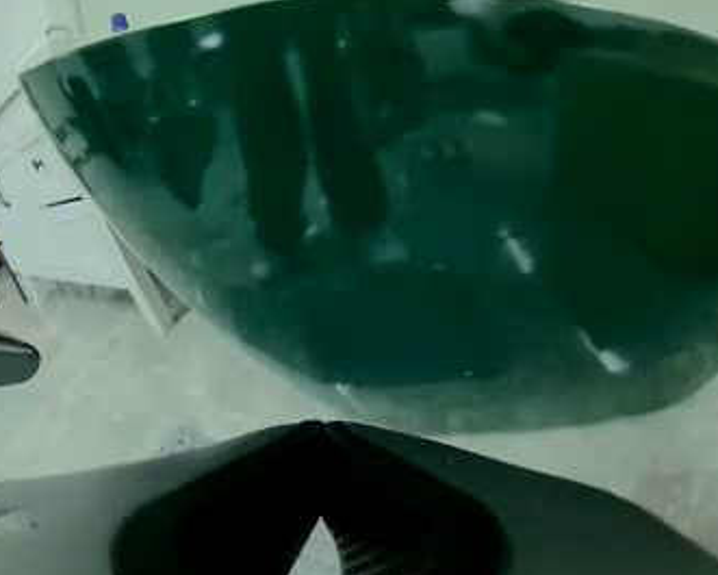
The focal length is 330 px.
### what is distance between the surface at 187,374 and the surface at 46,430
I need it in millimeters. Answer in JSON.
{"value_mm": 400}

### what depth is the surface at 187,374 at
I need it in millimeters. Answer in JSON.
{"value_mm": 689}

### Any idea how far the surface at 70,448 is from the surface at 131,395? I need it in millimeters. Answer in JSON.
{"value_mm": 183}

### Along the viewing direction, how far away is the surface at 131,395? I need it in millimeters. Answer in JSON.
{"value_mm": 645}

